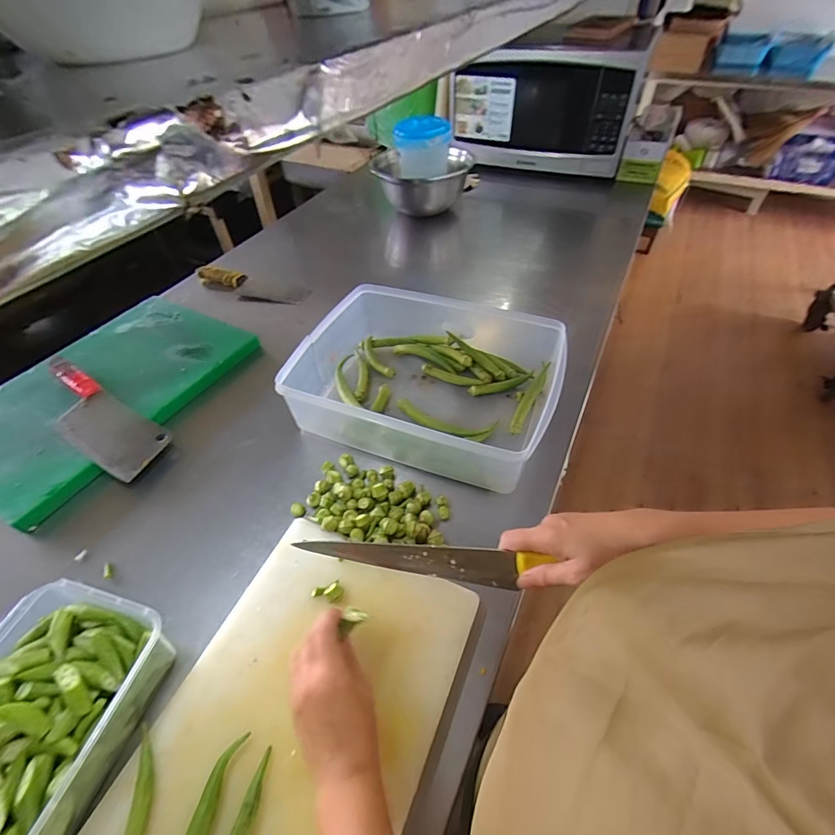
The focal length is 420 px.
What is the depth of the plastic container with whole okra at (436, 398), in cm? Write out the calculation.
Opposite edges: (298, 345), (551, 420)
Real span ≈ 40.7 cm
Apparent span = √((551 − 298)² + (420 − 345)²) = 264 px
Depth = focal length × real span / apparent span = 420 × 40.7 / 264 = 64.8 cm
